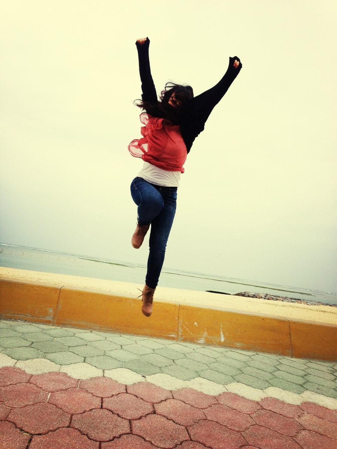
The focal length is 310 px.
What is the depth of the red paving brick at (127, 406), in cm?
206.6
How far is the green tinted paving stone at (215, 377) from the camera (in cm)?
290.0
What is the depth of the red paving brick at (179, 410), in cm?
211.3
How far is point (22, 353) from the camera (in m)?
2.68
